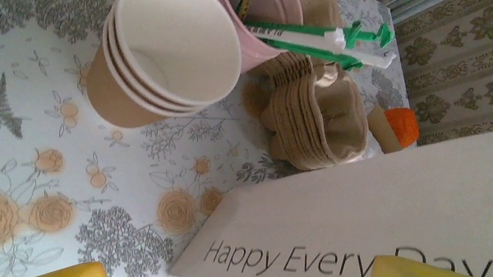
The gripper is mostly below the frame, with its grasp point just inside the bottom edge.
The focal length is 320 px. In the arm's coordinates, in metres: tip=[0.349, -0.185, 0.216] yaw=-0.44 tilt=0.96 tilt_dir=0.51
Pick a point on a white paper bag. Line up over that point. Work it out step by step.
White paper bag: pixel (276, 265)
Where the gripper would land: (72, 261)
Offset right in the image ≈ 0.098 m
Offset up in the image ≈ -0.004 m
Image right, in the arm's axes = (cos(yaw), sin(yaw)) = (cos(-0.44), sin(-0.44)) = (0.905, -0.426)
Image up, in the arm's axes = (-sin(yaw), cos(yaw)) = (0.426, 0.905)
Move = offset right × image right + offset up × image up = 0.098 × (0.905, -0.426) + (-0.004) × (0.426, 0.905) = (0.087, -0.045) m
Target = tip + move = (0.349, -0.185) + (0.087, -0.045) = (0.436, -0.230) m
Length of the move = √(0.087² + (-0.045)²) = 0.098 m
Lined up to begin with (within 0.02 m)? 0.098 ≥ 0.02, so no
